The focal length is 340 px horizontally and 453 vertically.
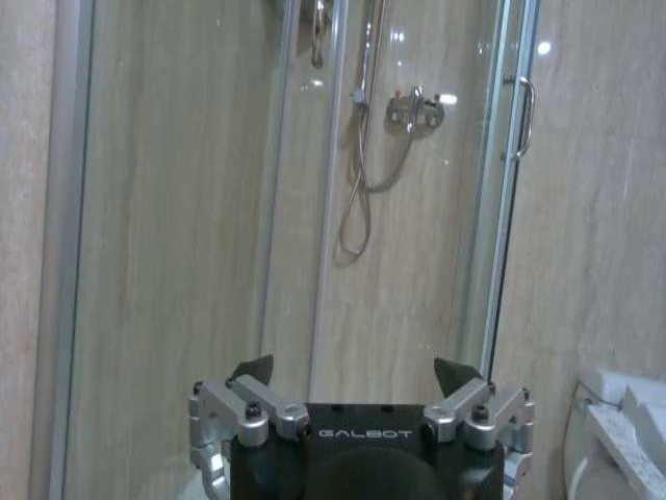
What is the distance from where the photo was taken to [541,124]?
1.19 meters

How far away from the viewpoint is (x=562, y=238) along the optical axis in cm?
118.7

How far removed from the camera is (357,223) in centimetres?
129.4

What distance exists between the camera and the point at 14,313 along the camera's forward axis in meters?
0.54

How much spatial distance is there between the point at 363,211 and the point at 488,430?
3.851 feet

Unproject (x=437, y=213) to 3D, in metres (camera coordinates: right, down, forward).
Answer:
(0.363, -0.102, 1.247)

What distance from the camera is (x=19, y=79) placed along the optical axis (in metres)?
0.53

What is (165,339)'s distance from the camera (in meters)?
0.80

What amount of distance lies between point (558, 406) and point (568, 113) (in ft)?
2.54

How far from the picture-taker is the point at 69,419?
0.60 meters

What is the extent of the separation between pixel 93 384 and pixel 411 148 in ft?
3.54

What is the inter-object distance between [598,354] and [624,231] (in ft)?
1.08

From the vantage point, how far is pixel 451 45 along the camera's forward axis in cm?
123.6

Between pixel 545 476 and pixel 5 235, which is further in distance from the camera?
pixel 545 476

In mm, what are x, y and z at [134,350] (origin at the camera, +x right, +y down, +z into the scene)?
(-451, 167, 741)

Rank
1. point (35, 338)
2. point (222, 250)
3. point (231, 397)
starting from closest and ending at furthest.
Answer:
point (231, 397)
point (35, 338)
point (222, 250)

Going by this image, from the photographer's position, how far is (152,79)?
0.73 meters

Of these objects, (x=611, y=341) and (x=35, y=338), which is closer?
(x=35, y=338)

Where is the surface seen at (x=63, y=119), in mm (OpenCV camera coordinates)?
(-483, -171, 591)

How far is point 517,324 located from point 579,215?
0.35 metres

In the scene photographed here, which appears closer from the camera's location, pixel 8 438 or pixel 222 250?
pixel 8 438

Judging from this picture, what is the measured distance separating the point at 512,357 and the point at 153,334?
1150 mm

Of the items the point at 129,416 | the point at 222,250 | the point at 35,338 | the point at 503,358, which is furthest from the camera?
the point at 503,358
